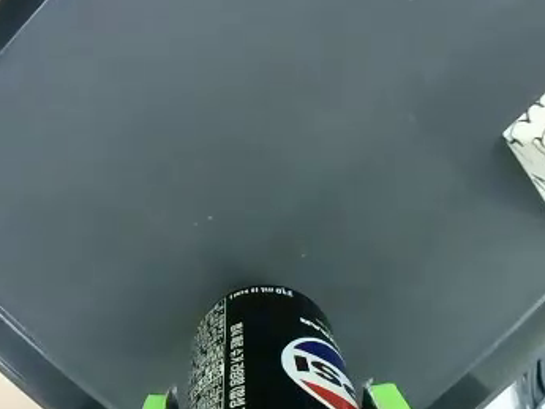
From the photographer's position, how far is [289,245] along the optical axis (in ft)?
0.746

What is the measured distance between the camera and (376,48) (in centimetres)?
21.3

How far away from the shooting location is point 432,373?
0.247 m

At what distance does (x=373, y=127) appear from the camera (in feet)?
0.722

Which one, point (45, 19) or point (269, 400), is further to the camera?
point (45, 19)

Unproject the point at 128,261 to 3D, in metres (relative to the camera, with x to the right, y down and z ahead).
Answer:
(-0.058, 0.022, 0.223)

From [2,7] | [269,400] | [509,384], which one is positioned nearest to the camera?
[269,400]

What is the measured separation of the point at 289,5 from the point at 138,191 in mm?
92

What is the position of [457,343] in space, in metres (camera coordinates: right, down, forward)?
(0.085, 0.062, 0.245)

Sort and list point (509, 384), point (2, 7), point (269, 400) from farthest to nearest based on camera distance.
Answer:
point (509, 384) → point (2, 7) → point (269, 400)

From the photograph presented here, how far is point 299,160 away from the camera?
0.722 feet

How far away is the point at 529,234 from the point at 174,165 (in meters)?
0.156

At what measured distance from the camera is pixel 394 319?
0.784ft

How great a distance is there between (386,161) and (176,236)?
8.8 centimetres

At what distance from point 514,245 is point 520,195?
23 millimetres

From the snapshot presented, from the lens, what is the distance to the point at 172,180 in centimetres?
21.8

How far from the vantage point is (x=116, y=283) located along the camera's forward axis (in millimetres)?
224

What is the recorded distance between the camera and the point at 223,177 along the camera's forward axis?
0.219 meters

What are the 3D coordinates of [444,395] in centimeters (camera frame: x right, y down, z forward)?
(8.2, 8.9, 25.0)

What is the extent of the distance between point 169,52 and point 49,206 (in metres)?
0.076

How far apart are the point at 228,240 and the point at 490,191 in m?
0.112

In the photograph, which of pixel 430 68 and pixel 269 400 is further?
pixel 430 68
